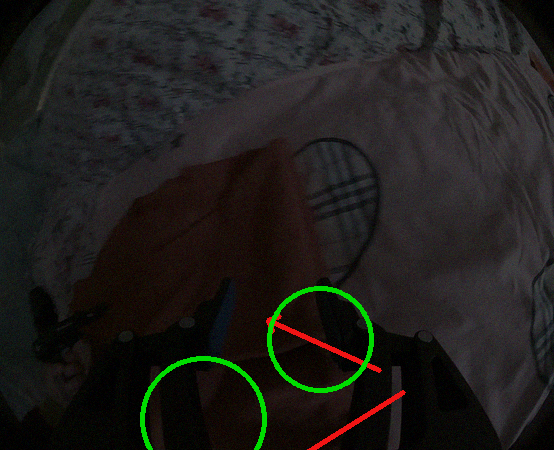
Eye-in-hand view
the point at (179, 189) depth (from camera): 29.3 centimeters
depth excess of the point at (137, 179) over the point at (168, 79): 10.8 centimeters
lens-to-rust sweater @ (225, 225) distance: 24.8 centimeters
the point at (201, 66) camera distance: 26.5 centimeters
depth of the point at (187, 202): 28.2 centimeters
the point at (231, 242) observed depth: 23.2 centimeters
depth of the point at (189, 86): 29.8 centimeters
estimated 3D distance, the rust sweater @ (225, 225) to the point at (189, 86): 27.3 centimeters
